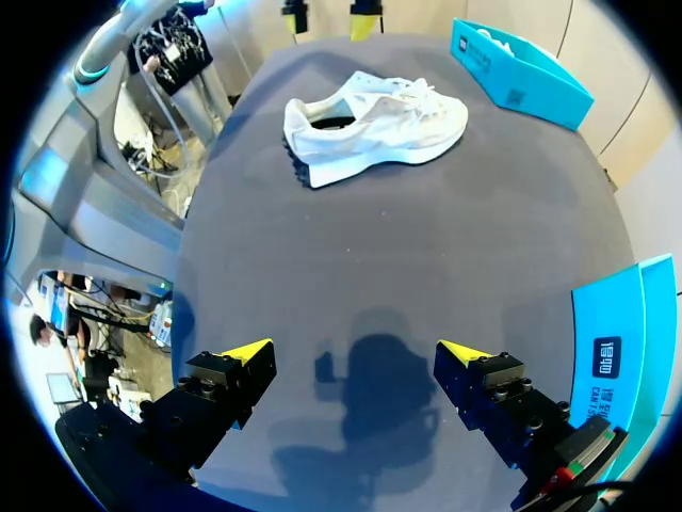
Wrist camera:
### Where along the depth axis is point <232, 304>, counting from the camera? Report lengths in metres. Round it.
0.27

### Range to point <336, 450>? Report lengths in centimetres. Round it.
20

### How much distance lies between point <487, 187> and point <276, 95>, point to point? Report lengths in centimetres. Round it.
51

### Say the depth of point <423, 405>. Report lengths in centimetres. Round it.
21

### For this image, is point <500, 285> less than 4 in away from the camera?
No

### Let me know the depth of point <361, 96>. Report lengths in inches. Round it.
9

